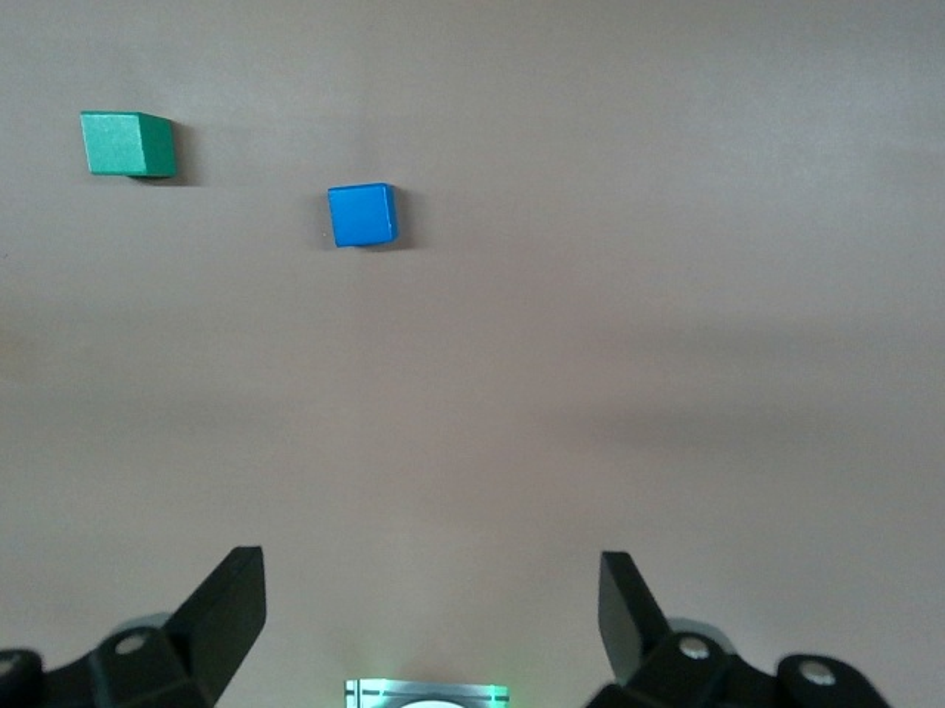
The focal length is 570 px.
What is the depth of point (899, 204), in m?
0.527
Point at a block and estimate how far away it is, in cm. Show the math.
Location: (126, 143)
Opposite edges: (129, 112), (129, 174)
Size in pixels = 174 - 112 = 62 px
Physical size ≈ 4.9 cm
Depth = focal length × physical size / size in pixels = 570 × 4.9 / 62 = 45.0 cm
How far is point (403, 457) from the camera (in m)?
0.599
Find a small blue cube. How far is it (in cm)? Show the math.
Location: (362, 207)
Opposite edges: (359, 184), (366, 246)
Size in pixels = √((366 - 359)² + (246 - 184)²) = 62 px
Physical size ≈ 5.1 cm
Depth = focal length × physical size / size in pixels = 570 × 5.1 / 62 = 46.9 cm
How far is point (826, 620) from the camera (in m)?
0.653
